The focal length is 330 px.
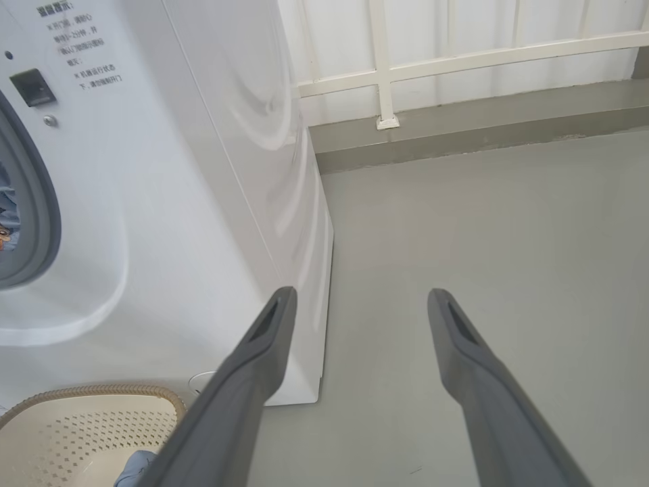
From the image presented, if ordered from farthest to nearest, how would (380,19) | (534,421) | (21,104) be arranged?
(380,19) > (21,104) > (534,421)

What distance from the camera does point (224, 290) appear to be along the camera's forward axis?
320 mm

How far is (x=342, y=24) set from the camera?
0.889 metres

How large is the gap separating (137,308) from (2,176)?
0.550 ft

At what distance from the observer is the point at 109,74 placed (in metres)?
0.205

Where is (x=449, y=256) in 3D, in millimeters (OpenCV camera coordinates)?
(243, 26, 641)

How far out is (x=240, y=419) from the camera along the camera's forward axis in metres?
0.064

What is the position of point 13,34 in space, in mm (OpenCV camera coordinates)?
(-190, -128, 207)

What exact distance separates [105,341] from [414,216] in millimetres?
610

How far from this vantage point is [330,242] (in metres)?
0.717

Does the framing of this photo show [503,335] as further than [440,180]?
No

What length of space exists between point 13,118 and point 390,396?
0.488 metres

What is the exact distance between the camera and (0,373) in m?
0.458

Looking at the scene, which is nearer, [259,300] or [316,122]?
[259,300]

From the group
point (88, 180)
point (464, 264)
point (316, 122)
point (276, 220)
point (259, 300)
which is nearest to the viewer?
point (88, 180)

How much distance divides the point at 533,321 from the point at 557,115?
0.668m

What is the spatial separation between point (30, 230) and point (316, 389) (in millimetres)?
359

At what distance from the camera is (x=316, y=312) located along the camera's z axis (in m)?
0.518

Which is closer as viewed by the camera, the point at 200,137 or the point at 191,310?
the point at 200,137

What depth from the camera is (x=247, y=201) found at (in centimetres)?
31.6

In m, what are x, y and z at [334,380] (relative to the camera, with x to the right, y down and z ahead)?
(0.016, 0.206, 0.505)

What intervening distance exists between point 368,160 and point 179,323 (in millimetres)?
744

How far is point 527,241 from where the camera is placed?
2.037 ft
